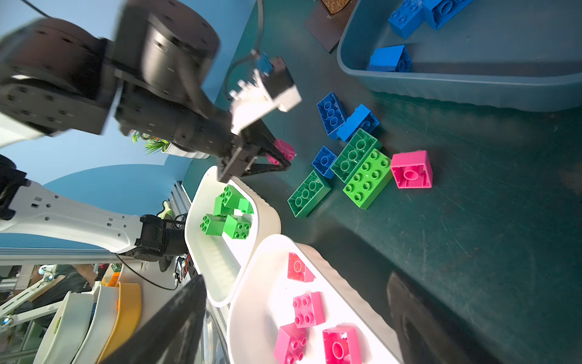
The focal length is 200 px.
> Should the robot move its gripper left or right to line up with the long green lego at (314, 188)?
right
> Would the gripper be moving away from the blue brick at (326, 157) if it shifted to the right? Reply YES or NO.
NO
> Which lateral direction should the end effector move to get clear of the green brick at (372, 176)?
left
